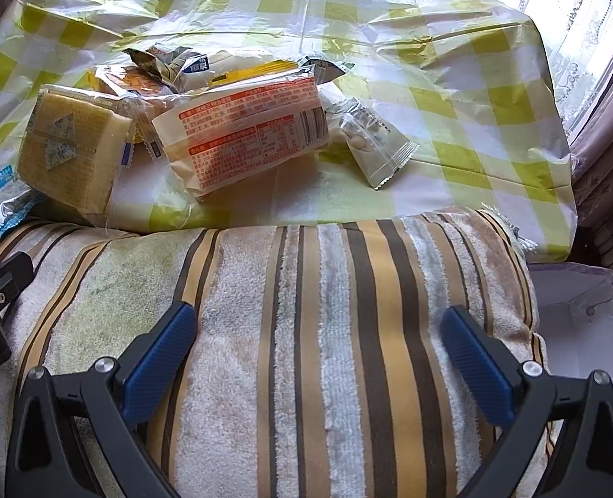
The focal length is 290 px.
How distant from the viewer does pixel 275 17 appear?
0.340 meters

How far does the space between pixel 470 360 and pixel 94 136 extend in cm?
20.7

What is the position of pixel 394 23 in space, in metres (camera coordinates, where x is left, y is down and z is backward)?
(-0.137, -0.352, -0.337)

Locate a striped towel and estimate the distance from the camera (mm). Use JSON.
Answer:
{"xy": [315, 306], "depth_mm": 108}

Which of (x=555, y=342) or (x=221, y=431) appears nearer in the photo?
(x=221, y=431)

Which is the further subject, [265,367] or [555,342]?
[555,342]

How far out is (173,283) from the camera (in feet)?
0.381

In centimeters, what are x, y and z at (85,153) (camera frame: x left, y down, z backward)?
(12.9, -5.1, -12.4)

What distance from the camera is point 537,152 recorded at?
0.252 metres

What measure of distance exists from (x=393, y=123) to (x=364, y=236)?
0.576 feet

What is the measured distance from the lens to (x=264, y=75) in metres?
0.166

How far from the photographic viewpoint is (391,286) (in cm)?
11.2

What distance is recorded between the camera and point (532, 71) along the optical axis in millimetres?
230

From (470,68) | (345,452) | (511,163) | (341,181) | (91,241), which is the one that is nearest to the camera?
(345,452)

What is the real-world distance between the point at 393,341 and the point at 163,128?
15.6 cm

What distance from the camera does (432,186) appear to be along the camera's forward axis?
0.711 feet

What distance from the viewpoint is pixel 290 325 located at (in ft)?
0.343

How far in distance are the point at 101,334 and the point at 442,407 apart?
5.24 inches
